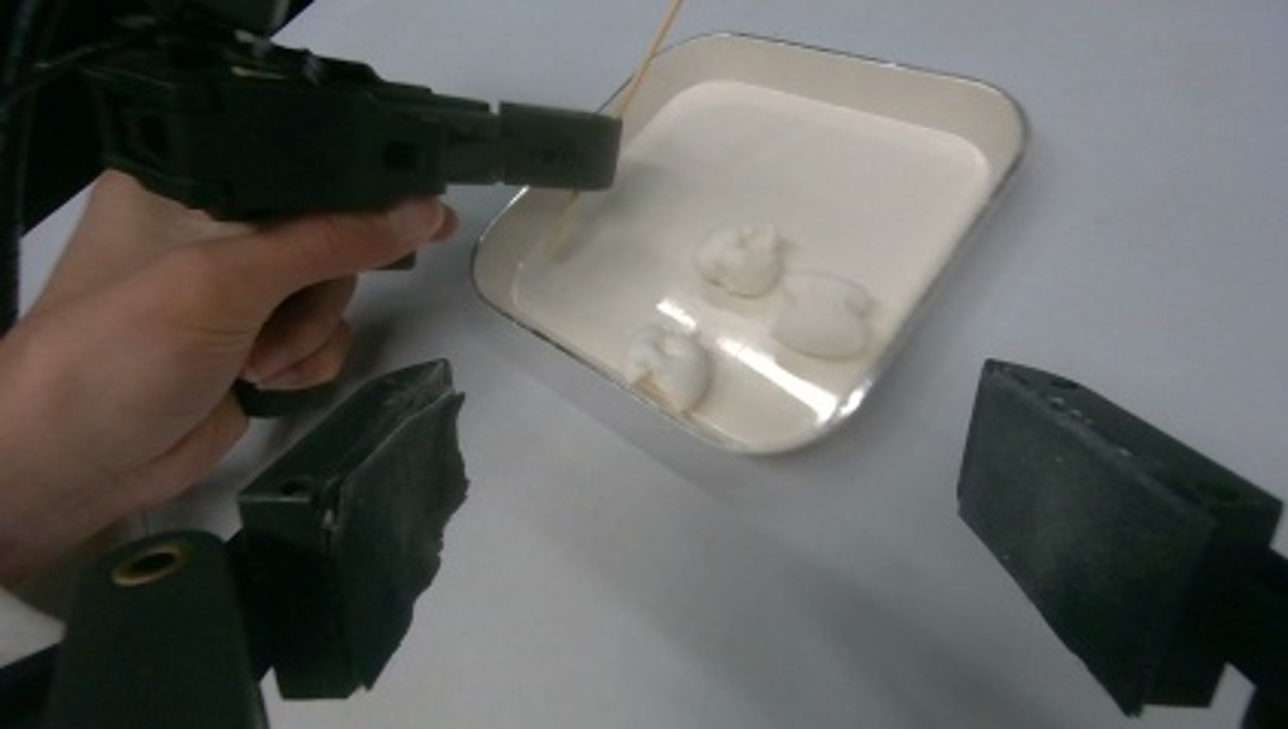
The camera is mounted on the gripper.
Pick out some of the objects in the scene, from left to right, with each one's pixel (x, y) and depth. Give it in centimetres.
- white lump: [669, 366], 19.4 cm
- white lump: [748, 262], 20.5 cm
- white lump: [818, 317], 18.8 cm
- white metal tray: [876, 174], 22.7 cm

